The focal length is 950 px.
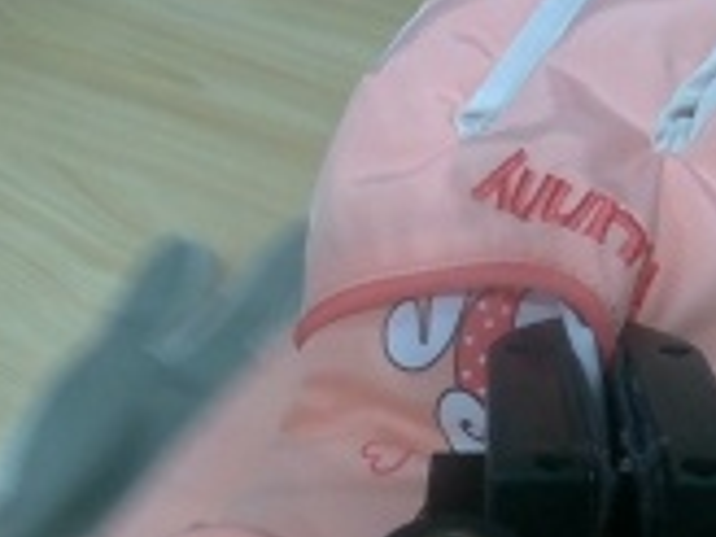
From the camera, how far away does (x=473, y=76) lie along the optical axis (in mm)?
164

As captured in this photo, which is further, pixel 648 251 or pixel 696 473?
pixel 648 251

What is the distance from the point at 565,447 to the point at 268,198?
0.275m

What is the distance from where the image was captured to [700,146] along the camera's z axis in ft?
0.442

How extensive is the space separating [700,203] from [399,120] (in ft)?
0.187

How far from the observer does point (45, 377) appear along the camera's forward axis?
308 millimetres

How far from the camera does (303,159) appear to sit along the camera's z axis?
35.9 centimetres

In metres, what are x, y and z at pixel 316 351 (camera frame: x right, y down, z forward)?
(-0.006, 0.013, 0.148)

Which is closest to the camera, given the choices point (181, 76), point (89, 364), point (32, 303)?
point (89, 364)

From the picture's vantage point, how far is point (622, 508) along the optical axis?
0.274 ft

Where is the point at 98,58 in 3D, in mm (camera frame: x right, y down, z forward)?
(-100, -81, 402)

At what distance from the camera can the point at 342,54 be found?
1.294ft

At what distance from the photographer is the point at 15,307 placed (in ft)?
1.072

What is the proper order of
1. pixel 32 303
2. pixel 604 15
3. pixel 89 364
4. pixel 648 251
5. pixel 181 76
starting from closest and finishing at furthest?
pixel 648 251
pixel 604 15
pixel 89 364
pixel 32 303
pixel 181 76

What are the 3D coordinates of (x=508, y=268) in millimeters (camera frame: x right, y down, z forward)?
(21, 0, 132)

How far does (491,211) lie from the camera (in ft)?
0.468

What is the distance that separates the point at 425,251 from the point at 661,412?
0.067 meters

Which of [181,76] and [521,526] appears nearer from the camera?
[521,526]

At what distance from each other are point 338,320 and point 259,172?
0.705 feet

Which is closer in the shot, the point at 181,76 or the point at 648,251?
the point at 648,251

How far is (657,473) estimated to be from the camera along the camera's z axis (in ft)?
0.248

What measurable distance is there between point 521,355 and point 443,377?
0.094 feet

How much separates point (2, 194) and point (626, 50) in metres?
0.268
